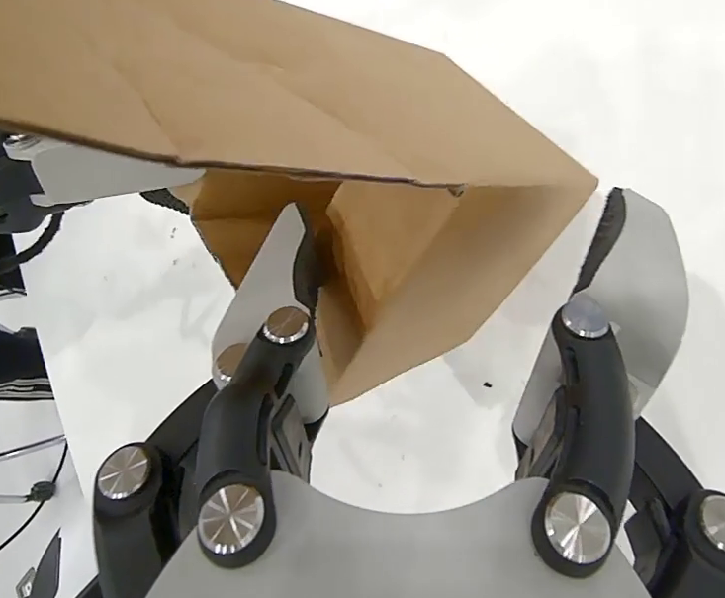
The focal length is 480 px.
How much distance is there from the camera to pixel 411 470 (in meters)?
0.23

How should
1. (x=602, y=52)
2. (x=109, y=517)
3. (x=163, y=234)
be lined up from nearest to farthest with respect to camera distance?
1. (x=109, y=517)
2. (x=602, y=52)
3. (x=163, y=234)

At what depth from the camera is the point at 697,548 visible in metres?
0.07

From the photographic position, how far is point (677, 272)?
0.283 feet

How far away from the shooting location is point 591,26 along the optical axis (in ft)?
0.62

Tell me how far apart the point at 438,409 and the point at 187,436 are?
0.480ft

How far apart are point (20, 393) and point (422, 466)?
3.117 ft

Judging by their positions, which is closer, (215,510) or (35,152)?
(215,510)

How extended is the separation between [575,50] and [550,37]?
1.5 cm

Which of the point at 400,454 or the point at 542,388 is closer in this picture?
the point at 542,388

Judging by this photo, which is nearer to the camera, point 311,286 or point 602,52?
point 311,286

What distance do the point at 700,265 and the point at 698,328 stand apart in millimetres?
23

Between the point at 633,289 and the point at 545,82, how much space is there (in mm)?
156

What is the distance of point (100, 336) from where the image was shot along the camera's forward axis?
1.192 ft

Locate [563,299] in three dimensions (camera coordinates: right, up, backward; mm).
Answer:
(81, -1, -194)

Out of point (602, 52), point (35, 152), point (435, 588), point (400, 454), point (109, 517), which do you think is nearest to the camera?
point (435, 588)

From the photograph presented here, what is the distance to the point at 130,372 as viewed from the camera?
341 millimetres

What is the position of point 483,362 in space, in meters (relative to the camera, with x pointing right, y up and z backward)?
(0.050, -0.027, -0.211)

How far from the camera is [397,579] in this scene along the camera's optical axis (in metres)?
0.06

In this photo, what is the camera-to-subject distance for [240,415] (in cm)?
7.9

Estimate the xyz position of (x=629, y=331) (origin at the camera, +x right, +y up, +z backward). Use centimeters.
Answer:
(4.5, -0.6, -7.9)

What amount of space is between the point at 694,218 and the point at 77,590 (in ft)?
3.32

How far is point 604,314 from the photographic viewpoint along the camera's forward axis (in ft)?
0.27
